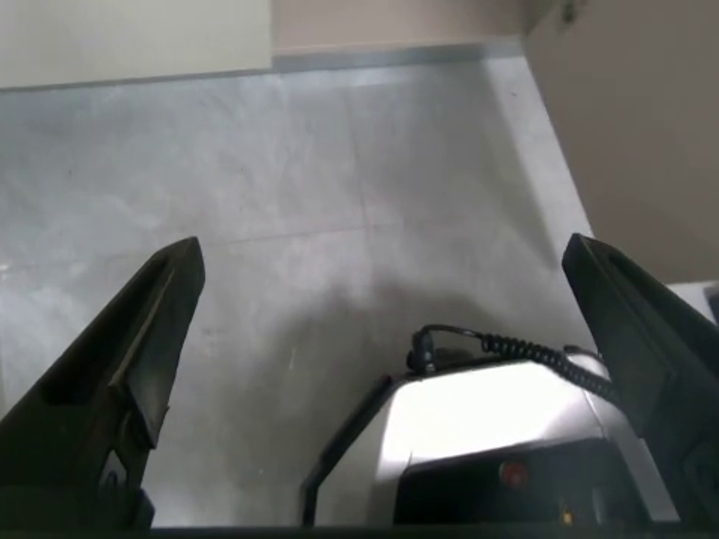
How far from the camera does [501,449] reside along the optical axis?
0.525 m

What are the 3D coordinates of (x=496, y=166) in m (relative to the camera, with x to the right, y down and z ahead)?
(0.229, -0.172, 0.822)

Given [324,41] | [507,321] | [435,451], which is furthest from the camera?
[507,321]

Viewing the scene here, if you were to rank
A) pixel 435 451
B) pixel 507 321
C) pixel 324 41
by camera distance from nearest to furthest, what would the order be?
pixel 435 451
pixel 324 41
pixel 507 321

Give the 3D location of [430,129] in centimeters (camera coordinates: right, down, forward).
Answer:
(11.7, -23.1, 80.7)

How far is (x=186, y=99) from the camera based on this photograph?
746mm

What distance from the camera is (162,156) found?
0.735 meters

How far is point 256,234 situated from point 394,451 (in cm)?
39.7

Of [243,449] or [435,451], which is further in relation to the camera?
[243,449]

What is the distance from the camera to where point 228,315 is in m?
0.730

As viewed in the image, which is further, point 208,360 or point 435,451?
point 208,360

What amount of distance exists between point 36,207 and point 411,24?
1.939 feet

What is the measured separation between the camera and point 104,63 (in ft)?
1.858

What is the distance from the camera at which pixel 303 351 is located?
0.741 metres

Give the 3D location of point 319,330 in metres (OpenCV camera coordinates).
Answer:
(-0.061, 0.093, 0.749)

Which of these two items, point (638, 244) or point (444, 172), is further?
point (444, 172)

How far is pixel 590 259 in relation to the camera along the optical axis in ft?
0.421

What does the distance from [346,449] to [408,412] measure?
0.077 metres

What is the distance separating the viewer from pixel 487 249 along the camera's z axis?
805mm

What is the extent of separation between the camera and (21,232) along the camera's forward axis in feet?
2.262

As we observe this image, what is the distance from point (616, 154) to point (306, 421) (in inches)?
22.65

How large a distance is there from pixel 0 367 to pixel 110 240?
8.97 inches

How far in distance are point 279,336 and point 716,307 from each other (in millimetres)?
755
